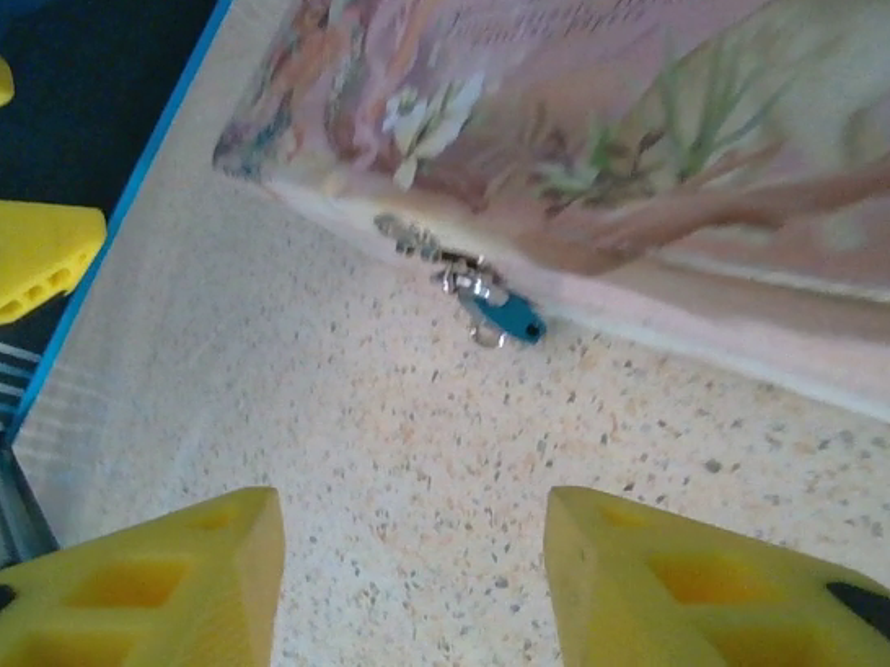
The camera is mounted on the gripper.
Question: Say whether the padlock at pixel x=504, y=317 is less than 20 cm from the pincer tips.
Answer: Yes.

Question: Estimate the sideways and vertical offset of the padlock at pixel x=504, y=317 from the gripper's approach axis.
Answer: Right 2.9 cm and down 2.3 cm.

